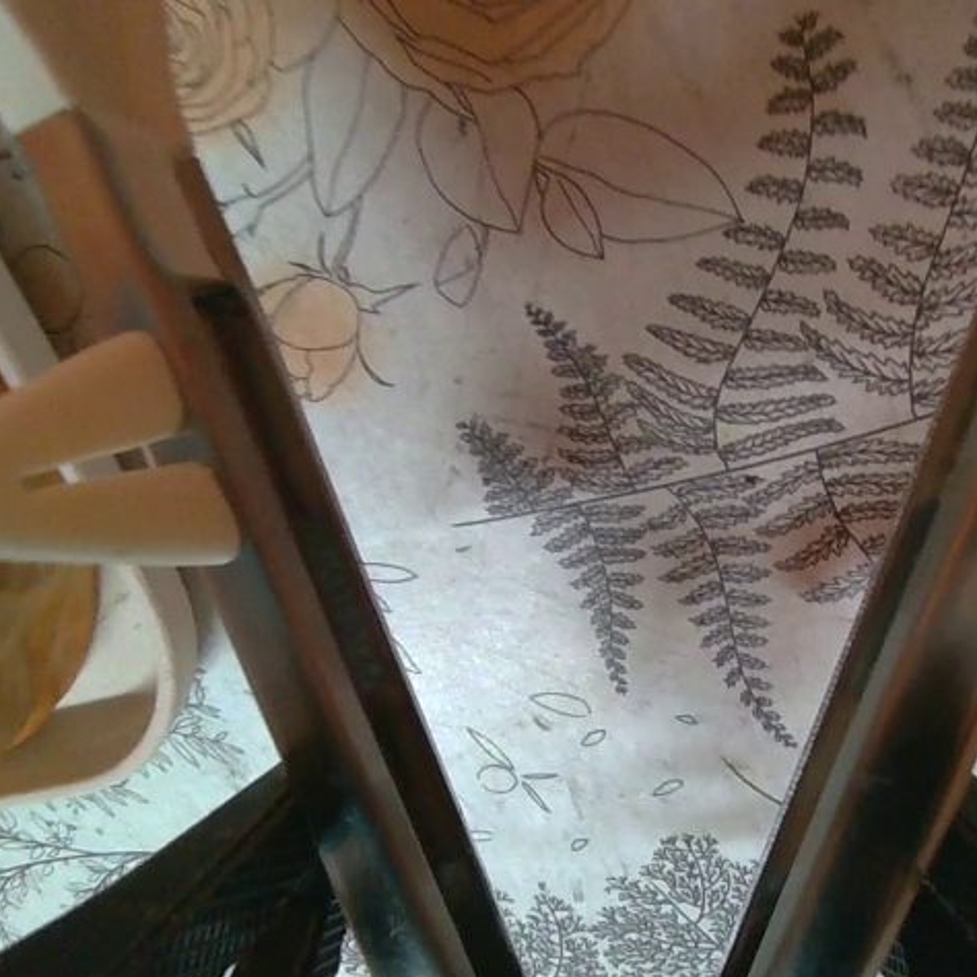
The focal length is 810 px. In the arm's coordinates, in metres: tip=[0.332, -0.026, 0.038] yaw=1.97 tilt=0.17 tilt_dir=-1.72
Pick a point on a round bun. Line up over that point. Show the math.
Round bun: at (7, 623)
Spot straight below the gripper: (633, 642)
Error right in the image ≈ -0.080 m
Error up in the image ≈ 0.013 m
Image right, in the arm's axes = (cos(yaw), sin(yaw)) = (cos(1.97), sin(1.97)) = (-0.389, 0.921)
Image up, in the arm's axes = (-sin(yaw), cos(yaw)) = (-0.921, -0.389)
Move = error right · image right + error up · image up = -0.080 · (-0.389, 0.921) + 0.013 · (-0.921, -0.389) = (0.019, -0.079) m
Goal = tip + move = (0.332, -0.026) + (0.019, -0.079) = (0.351, -0.105) m
Length of the move = √(0.019² + (-0.079)²) = 0.081 m
Lined up to begin with (within 0.02 m)? 0.081 ≥ 0.02, so no
